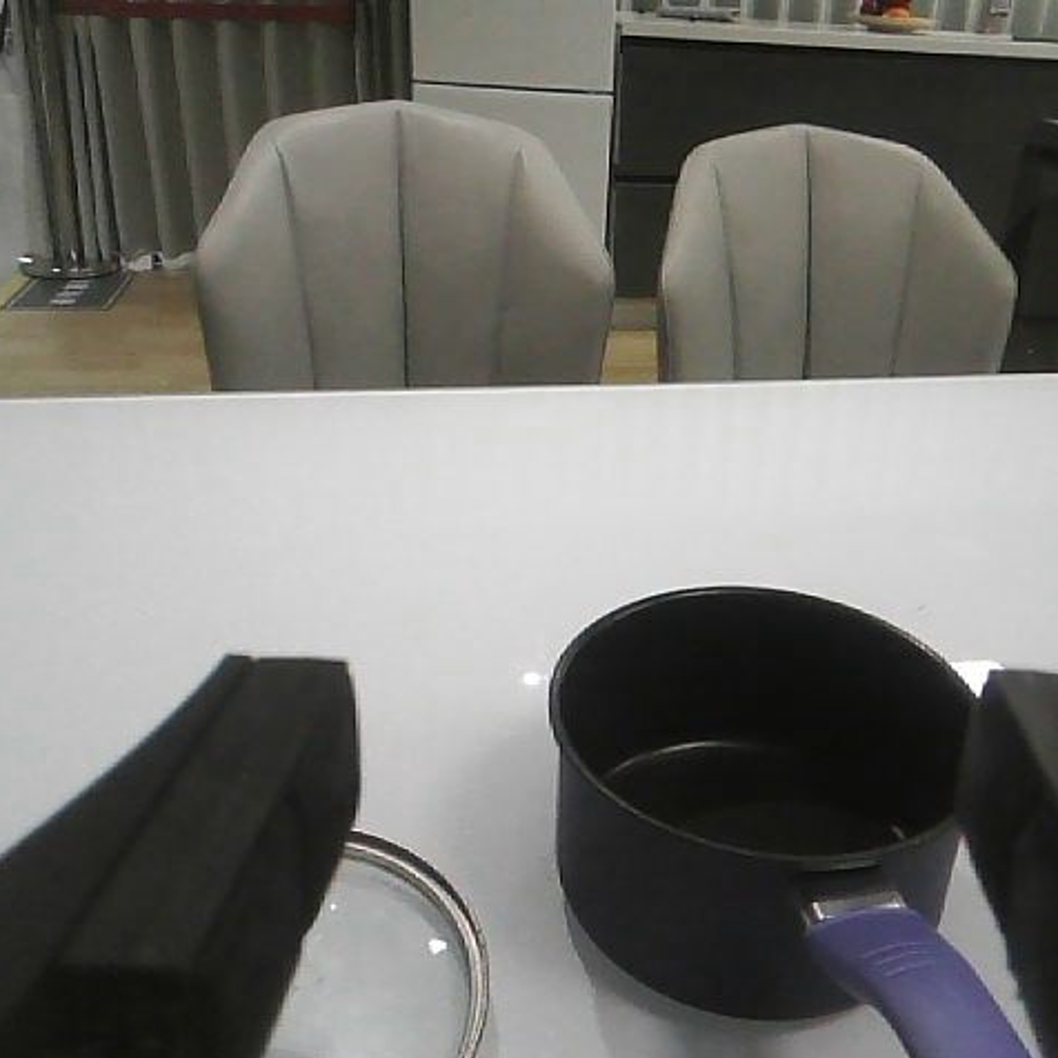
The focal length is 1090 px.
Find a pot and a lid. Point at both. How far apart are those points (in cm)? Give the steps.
Pot: pixel (763, 739), depth ≈ 52.4 cm
Lid: pixel (392, 976), depth ≈ 40.5 cm
Gap in the image plane ≈ 16.1 cm
Depth gap = 52.4 - 40.5 = 11.9 cm
Straight-line distance = √(gap in the image plane² + depth gap²) = √(16.1² + 11.9²) = 20.0 cm
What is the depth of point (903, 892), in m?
0.364
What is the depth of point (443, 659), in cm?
58.6
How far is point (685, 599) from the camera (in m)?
0.494
